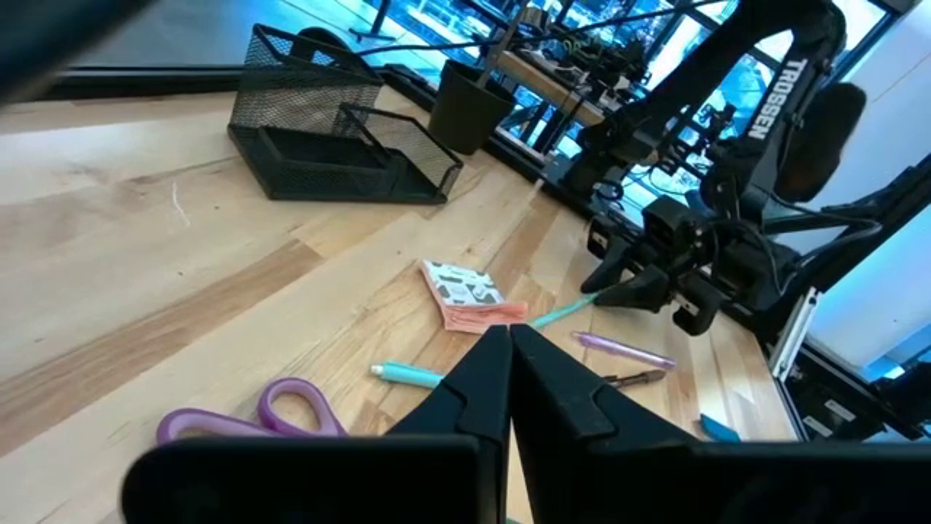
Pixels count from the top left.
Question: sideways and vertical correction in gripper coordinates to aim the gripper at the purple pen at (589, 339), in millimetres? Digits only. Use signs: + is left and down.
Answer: -107, 169

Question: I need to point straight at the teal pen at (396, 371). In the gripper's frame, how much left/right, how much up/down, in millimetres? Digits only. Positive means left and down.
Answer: 57, 109

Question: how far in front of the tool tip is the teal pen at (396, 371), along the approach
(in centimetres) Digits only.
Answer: 16.1

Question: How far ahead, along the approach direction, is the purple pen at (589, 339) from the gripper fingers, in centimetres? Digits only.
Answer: 31.2

